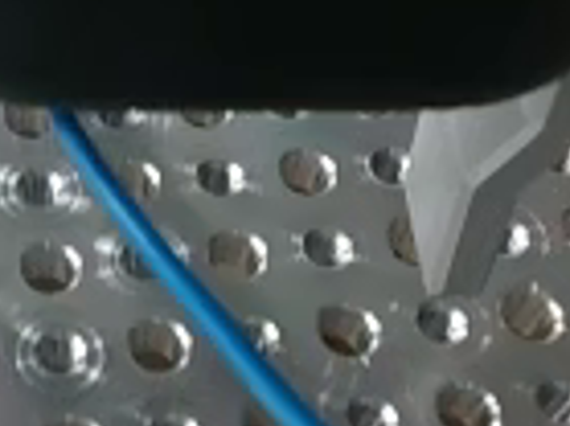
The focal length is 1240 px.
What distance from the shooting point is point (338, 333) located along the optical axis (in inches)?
7.52

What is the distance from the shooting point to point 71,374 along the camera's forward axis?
0.174 meters

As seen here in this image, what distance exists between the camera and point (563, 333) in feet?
0.635

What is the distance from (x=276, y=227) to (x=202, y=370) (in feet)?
0.090

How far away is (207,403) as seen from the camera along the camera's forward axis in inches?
6.90

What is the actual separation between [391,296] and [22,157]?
60 mm

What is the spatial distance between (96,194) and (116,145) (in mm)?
16

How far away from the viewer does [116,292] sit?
182mm

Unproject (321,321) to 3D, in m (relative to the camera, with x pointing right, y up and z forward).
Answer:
(0.005, -0.016, 0.188)

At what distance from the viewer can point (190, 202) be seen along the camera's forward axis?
192 mm

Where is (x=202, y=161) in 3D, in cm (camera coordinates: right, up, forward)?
(-1.3, 0.8, 19.7)

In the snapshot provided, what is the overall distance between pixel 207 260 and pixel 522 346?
1.89 inches

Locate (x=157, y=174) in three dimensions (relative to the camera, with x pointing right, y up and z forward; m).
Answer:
(-0.020, 0.006, 0.195)

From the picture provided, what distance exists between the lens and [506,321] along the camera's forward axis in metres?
0.194

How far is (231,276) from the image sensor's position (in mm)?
190

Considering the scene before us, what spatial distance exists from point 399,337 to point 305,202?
26mm

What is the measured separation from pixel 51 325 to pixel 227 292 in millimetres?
27

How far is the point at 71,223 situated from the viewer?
18.6cm
